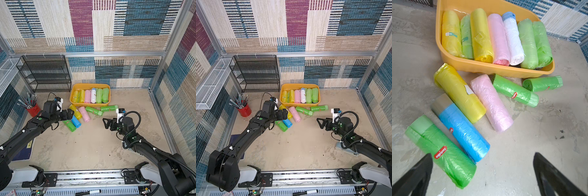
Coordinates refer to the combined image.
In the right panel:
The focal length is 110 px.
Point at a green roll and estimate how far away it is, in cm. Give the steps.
Location: (442, 152)
Endpoints: (413, 122), (471, 180)
Span in the image = sqrt((471 - 413)^2 + (180 - 122)^2) = 82 px
Actual span: about 14.0 cm
Distance from the camera = focal length * actual span / span in the image = 110 * 14.0 / 82 = 18.8 cm
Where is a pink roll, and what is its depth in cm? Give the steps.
Location: (491, 103)
Endpoints: (477, 77), (506, 129)
Span in the image = sqrt((506 - 477)^2 + (129 - 77)^2) = 60 px
Actual span: about 13.3 cm
Distance from the camera = focal length * actual span / span in the image = 110 * 13.3 / 60 = 24.4 cm
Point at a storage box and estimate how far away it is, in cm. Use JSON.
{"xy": [485, 67], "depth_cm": 25.8}
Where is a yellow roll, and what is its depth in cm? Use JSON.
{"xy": [459, 95], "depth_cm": 23.7}
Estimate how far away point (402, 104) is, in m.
0.231
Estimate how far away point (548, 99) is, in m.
0.382
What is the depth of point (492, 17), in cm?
28.1
